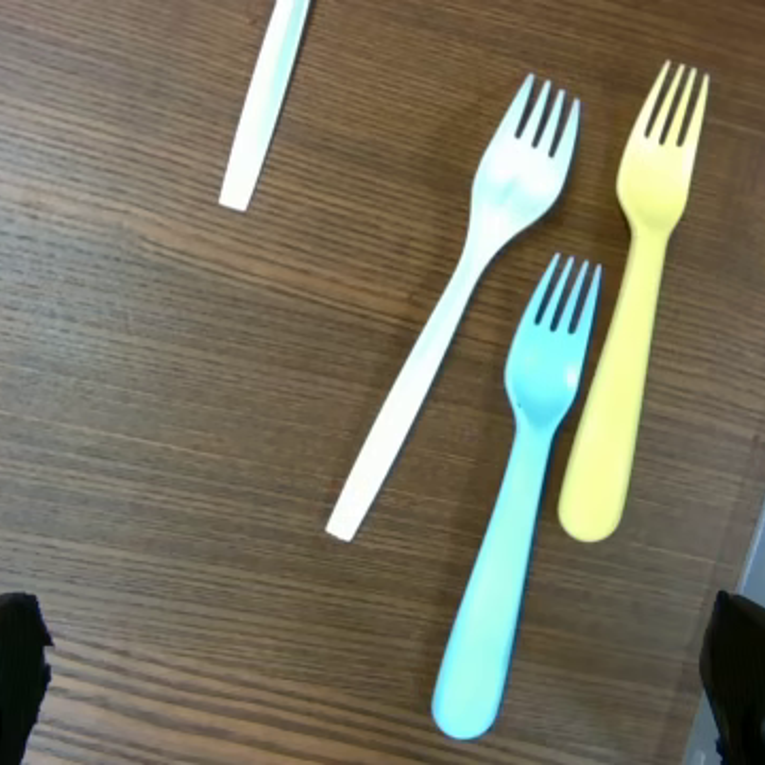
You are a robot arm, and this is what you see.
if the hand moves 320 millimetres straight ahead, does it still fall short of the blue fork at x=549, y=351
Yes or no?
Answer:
no
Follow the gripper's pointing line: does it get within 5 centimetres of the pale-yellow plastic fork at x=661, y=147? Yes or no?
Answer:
no
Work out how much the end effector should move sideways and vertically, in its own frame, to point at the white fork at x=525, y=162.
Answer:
Move 48 millimetres right and 39 millimetres up.
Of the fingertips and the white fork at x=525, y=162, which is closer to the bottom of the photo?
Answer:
The fingertips are nearer the bottom of the photo than the white fork at x=525, y=162.
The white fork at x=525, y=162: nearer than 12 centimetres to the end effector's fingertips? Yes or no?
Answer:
no
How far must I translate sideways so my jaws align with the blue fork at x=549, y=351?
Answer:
It comes to 57 millimetres right.
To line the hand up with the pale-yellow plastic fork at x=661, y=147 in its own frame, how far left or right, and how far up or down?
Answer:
Go 97 millimetres right and 42 millimetres up.
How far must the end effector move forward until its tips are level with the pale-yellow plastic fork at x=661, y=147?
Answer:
Estimated 174 millimetres.
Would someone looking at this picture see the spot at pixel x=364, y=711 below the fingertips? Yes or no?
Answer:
Yes.
